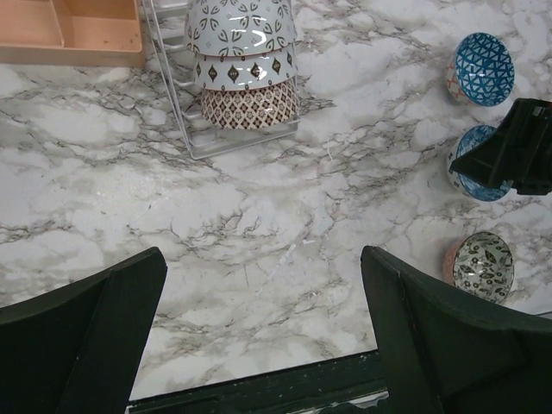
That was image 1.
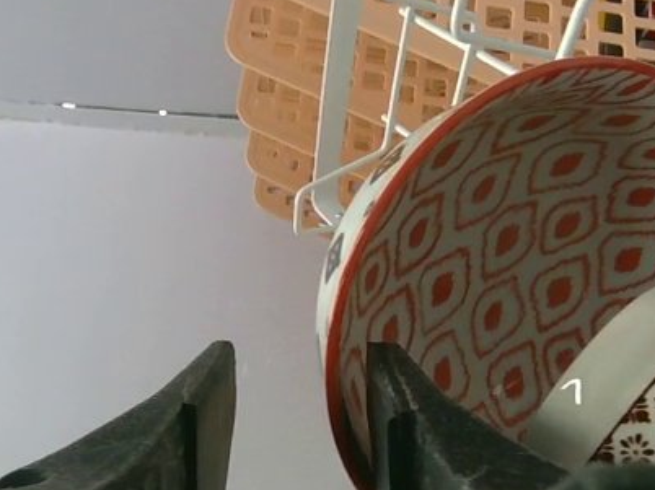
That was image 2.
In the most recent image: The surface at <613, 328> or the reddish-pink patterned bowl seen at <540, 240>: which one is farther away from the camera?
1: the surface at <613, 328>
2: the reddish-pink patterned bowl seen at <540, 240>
2: the reddish-pink patterned bowl seen at <540, 240>
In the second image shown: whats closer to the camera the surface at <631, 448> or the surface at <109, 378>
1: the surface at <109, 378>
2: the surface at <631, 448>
2: the surface at <631, 448>
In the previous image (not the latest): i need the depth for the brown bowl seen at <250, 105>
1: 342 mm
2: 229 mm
1: 342 mm
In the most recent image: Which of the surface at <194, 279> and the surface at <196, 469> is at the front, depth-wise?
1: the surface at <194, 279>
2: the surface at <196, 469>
2: the surface at <196, 469>
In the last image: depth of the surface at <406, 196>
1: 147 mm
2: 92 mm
1: 147 mm
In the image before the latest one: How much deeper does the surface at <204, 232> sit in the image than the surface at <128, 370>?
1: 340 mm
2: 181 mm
1: 340 mm
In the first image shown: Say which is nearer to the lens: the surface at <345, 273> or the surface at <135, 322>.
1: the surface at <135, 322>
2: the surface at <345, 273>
1: the surface at <135, 322>
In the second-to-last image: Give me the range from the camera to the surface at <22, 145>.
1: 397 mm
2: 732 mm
1: 397 mm
